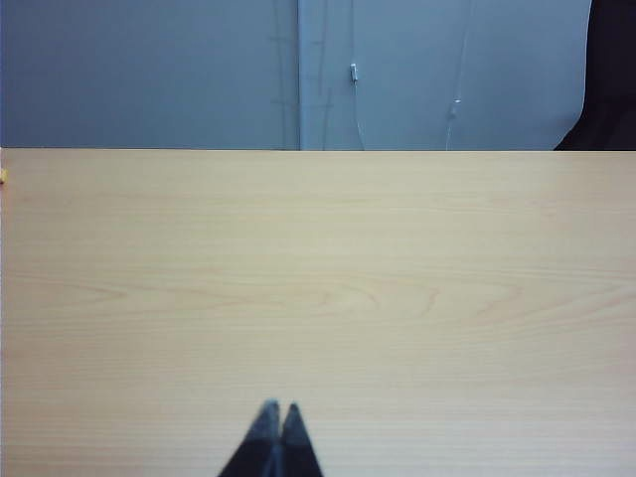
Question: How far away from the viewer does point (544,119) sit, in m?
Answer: 2.065 metres

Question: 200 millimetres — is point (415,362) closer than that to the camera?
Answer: no

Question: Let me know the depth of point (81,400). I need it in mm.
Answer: 299 millimetres

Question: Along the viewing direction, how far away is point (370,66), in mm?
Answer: 1982 millimetres

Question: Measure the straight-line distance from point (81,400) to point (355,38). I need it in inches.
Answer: 75.3 inches

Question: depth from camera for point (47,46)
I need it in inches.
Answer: 76.0 inches

